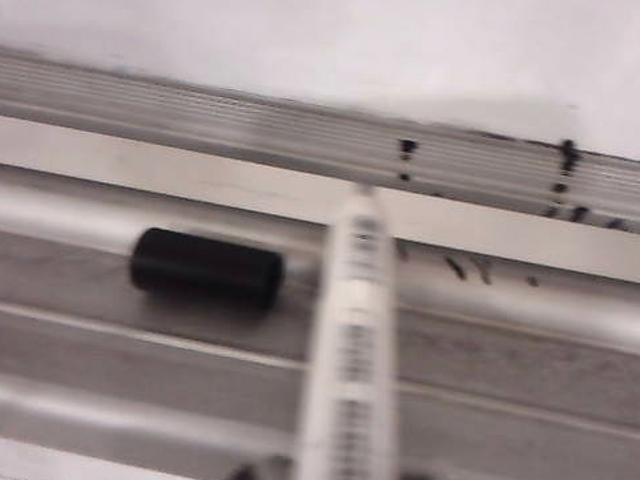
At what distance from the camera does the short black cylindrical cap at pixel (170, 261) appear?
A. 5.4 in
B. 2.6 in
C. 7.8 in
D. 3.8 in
A. 5.4 in
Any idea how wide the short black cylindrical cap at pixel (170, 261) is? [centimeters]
1.3 cm
